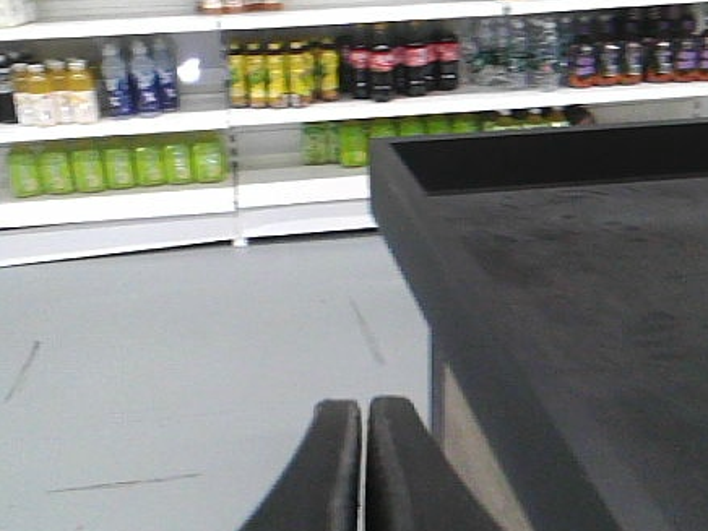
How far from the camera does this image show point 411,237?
0.796m

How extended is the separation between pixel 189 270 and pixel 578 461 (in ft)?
7.073

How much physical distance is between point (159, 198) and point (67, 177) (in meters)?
0.321

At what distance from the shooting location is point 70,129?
2.475 metres

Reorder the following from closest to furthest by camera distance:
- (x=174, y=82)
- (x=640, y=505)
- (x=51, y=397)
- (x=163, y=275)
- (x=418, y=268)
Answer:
1. (x=640, y=505)
2. (x=418, y=268)
3. (x=51, y=397)
4. (x=163, y=275)
5. (x=174, y=82)

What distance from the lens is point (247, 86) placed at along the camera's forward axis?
262.2 centimetres

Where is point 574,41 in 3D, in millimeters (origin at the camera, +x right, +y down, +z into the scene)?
(736, -752, 2692)

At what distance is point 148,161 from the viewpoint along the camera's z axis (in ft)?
8.794

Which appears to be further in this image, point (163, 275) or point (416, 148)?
point (163, 275)

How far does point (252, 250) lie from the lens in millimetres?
2619

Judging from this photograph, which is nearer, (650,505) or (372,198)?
(650,505)

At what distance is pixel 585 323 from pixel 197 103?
2241 mm

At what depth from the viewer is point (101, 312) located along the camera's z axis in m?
2.245

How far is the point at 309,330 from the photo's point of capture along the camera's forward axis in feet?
6.925

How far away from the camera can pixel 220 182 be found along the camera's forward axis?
275.5 cm

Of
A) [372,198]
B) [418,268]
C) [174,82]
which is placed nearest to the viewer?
[418,268]

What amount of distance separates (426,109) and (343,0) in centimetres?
50.8

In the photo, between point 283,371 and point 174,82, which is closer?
point 283,371

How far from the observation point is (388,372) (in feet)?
6.257

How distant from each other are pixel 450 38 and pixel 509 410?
2355 mm

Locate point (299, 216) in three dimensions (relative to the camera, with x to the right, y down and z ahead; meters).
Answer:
(-0.180, -0.160, 2.642)

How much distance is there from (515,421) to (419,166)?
547mm

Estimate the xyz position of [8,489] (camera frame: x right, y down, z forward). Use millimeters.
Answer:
(-665, 433, 1573)
